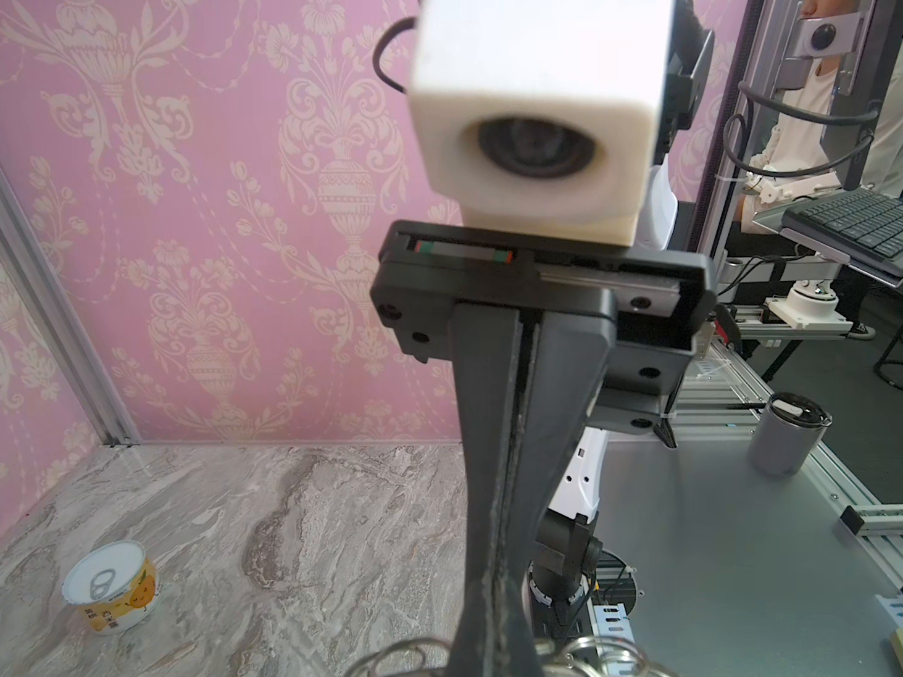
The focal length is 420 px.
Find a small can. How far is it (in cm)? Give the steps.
Location: (110, 584)
Endpoints: (90, 552), (134, 624)
Size in the image = √((134 − 90)² + (624 − 552)²) = 84 px
Physical size ≈ 9.5 cm
Depth = focal length × physical size ÷ size in the image = 420 × 9.5 ÷ 84 = 47.5 cm
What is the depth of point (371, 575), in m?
0.551
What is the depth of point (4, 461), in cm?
60.1
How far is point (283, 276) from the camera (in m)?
0.658
